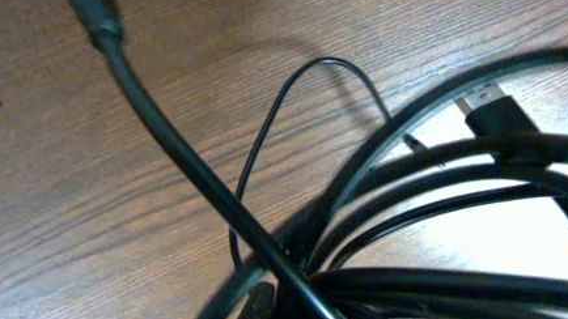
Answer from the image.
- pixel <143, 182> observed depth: 23 centimetres
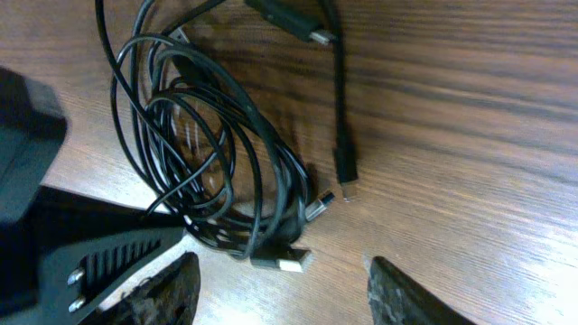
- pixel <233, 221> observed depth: 18 centimetres
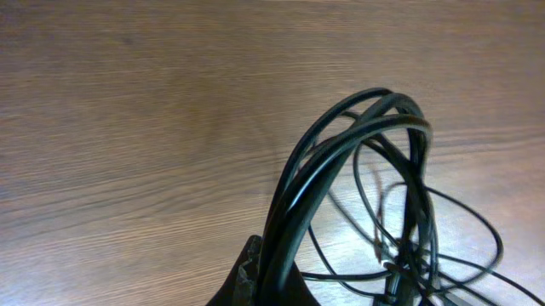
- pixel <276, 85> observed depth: 24 centimetres
